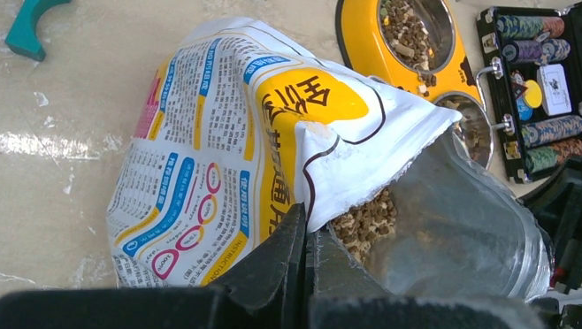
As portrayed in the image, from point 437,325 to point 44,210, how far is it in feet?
1.361

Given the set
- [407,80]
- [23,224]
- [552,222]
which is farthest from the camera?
[407,80]

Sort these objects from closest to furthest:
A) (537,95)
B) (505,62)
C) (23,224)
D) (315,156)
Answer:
1. (315,156)
2. (23,224)
3. (505,62)
4. (537,95)

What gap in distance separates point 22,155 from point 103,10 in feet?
0.530

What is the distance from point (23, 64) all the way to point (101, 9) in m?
0.089

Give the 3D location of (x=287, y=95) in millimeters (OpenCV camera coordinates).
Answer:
(-1, -31, 168)

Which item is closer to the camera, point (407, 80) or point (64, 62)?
point (64, 62)

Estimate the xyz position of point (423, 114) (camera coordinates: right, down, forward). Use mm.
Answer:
(62, -23, 171)

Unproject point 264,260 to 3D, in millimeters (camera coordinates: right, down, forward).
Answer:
(-6, 23, 93)

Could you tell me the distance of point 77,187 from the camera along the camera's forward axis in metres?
0.382

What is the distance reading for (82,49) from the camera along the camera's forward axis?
0.392 m

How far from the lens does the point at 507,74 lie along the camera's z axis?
0.579 metres

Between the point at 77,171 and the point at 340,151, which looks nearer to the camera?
the point at 340,151

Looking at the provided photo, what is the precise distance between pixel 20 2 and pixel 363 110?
0.377 meters

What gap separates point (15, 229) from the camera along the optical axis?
0.362 m

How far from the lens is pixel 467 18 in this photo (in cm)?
60.7

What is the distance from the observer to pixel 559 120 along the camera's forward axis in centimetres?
62.0

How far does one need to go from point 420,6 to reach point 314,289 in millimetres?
559

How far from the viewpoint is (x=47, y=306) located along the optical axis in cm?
3.5

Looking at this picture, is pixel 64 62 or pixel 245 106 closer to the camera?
pixel 245 106

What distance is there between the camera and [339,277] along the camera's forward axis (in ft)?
0.268

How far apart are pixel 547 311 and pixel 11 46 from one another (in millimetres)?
765

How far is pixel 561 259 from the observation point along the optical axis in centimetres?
27.3
